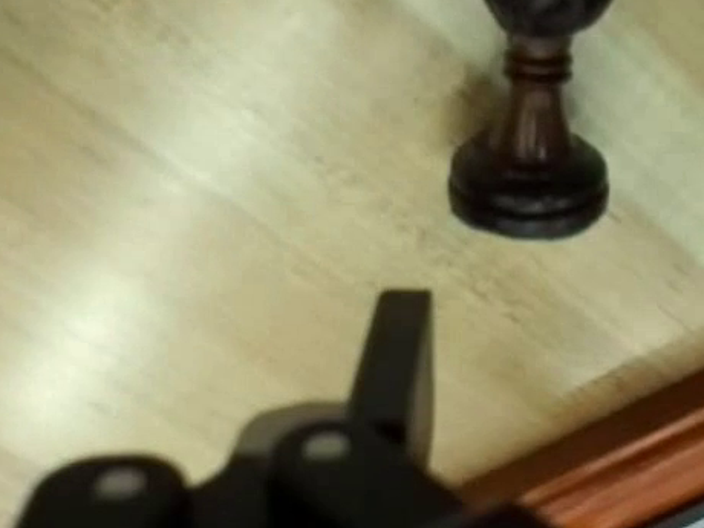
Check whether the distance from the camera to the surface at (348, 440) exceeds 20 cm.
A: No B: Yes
A
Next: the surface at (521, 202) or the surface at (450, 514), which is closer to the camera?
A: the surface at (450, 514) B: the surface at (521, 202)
A
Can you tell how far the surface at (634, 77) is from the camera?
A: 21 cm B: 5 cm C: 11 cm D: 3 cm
A
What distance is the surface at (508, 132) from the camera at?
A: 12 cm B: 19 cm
B
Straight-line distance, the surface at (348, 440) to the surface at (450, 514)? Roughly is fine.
2 cm
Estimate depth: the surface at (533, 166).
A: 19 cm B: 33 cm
A
